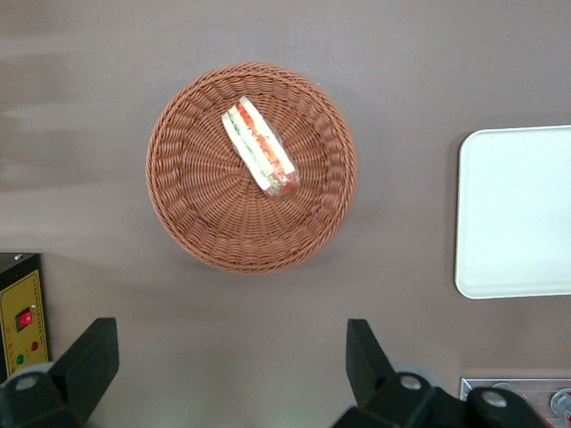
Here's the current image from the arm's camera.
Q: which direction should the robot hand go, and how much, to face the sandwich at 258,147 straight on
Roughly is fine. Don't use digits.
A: right: eight millimetres / up: sixty-two millimetres
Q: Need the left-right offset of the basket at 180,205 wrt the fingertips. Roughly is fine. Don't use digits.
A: left: one hundred ten millimetres
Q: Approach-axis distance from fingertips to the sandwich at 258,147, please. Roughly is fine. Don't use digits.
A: three hundred thirty-six millimetres
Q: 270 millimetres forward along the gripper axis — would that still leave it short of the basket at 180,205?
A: yep
